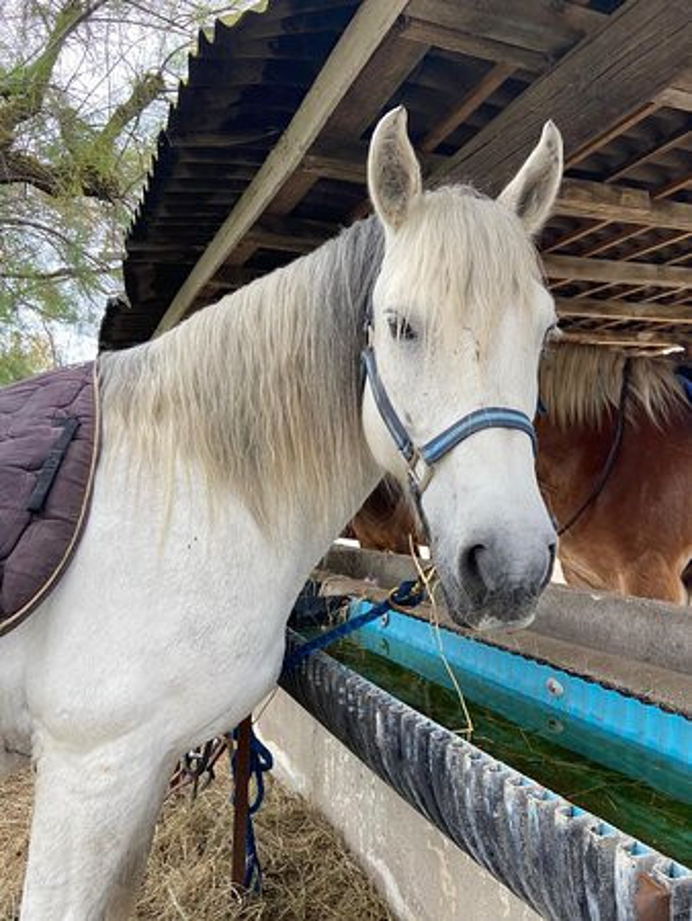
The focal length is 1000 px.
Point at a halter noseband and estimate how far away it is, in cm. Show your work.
Pixel: (443, 439)
Edge pixels: (381, 416), (535, 451)
Apparent size = √((535 − 381)² + (451 − 416)²) = 158 px
Real size ≈ 22.0 cm
Distance from the camera = focal length × real size ÷ apparent size = 1000 × 22.0 ÷ 158 = 139.2 cm
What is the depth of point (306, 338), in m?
1.622
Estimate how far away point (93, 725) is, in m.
1.503
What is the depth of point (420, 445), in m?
1.436
